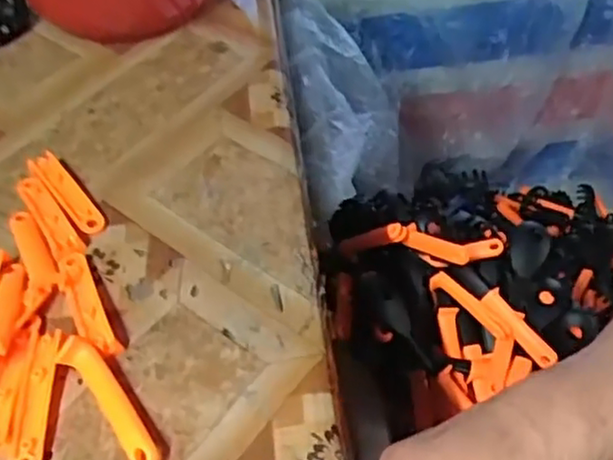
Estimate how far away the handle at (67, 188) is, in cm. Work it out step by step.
Opposite edges: (36, 157), (102, 231)
True span ≈ 5.8 cm
Apparent span = √((102 − 36)² + (231 − 157)²) = 99 px
Focal length ≈ 680 px
Depth = focal length × true span / apparent span = 680 × 5.8 / 99 = 39.8 cm
